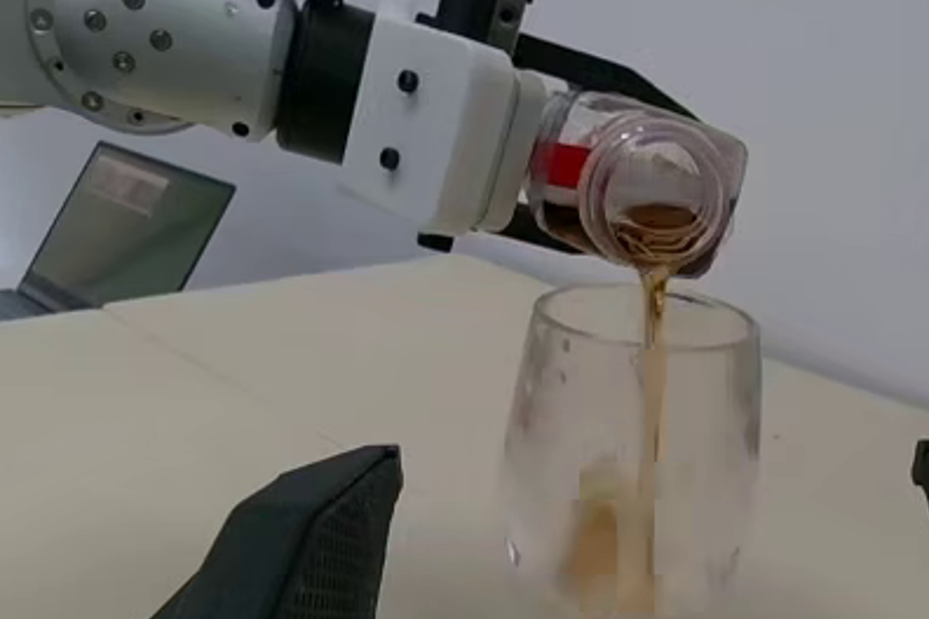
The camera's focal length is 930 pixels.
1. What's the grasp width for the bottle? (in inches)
Roughly 2.1 inches.
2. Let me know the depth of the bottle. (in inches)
Looks like 9.3 inches.
